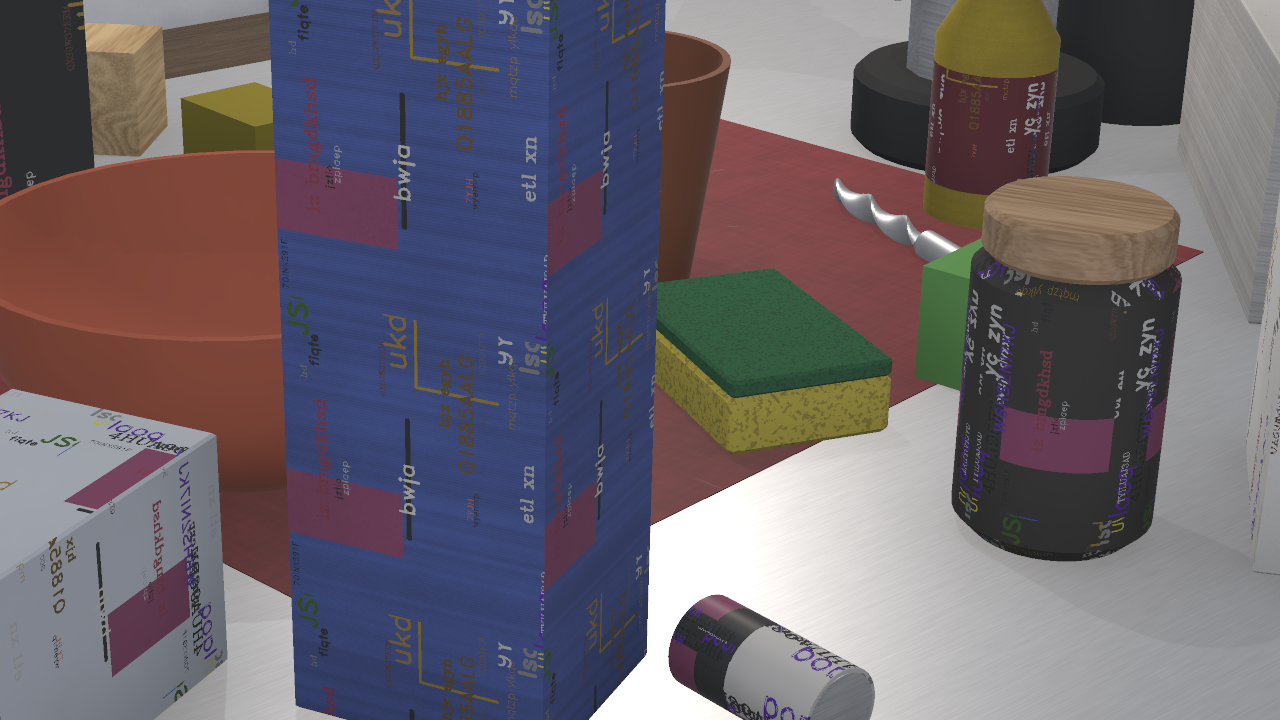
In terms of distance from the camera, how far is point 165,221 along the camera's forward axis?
2.623 ft

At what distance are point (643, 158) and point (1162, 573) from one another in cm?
22.4

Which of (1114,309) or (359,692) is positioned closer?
(359,692)

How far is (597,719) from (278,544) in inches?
5.27

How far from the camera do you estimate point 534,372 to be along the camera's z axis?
538 millimetres

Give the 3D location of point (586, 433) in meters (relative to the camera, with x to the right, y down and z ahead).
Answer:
(-0.013, 0.018, 0.565)

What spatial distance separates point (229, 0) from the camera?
441.0 cm

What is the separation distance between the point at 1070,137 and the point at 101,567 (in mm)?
583

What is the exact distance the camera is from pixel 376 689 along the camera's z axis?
1.939 ft

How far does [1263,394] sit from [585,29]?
0.30 meters

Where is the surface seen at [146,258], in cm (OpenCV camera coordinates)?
(-16.9, -3.5, 79.6)

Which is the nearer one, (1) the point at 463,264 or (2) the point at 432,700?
(1) the point at 463,264

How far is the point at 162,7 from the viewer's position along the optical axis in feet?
14.17

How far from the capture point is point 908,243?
938 millimetres

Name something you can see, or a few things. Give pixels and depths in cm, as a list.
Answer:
- battery (764, 667): 58.7 cm

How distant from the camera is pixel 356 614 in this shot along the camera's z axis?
58.5 cm

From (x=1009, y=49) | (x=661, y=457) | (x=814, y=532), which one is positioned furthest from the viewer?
(x=1009, y=49)

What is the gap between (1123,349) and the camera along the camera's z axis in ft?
2.17
